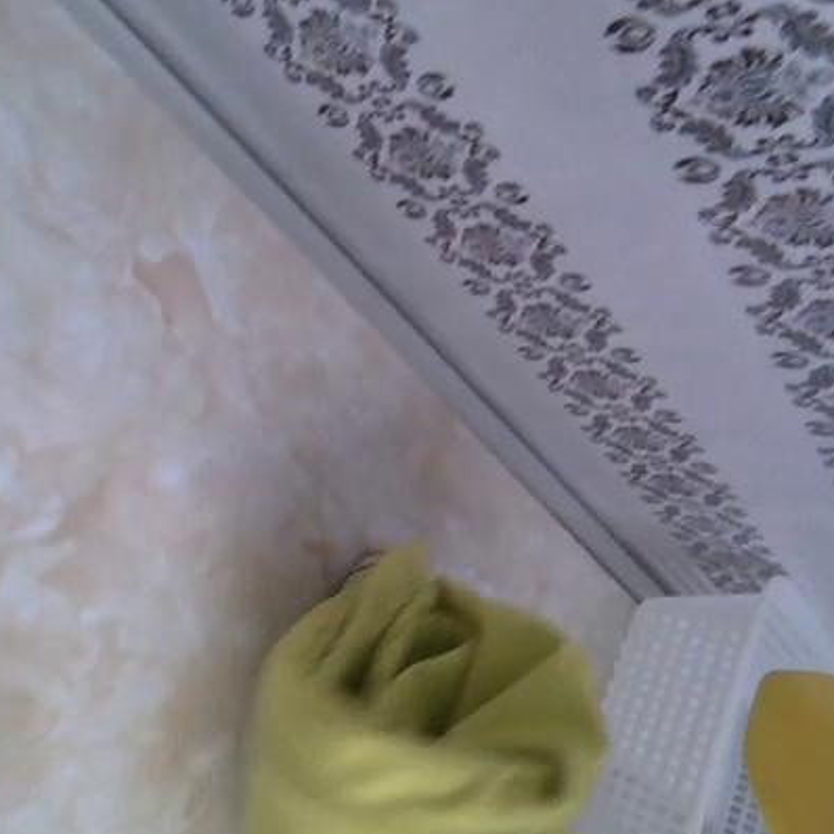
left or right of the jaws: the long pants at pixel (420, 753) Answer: To reach the long pants at pixel (420, 753), the hand has to go right.
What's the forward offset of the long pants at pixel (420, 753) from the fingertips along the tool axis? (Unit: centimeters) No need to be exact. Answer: Along the gripper's pointing direction, the long pants at pixel (420, 753) lies ahead of the fingertips by 14 cm.
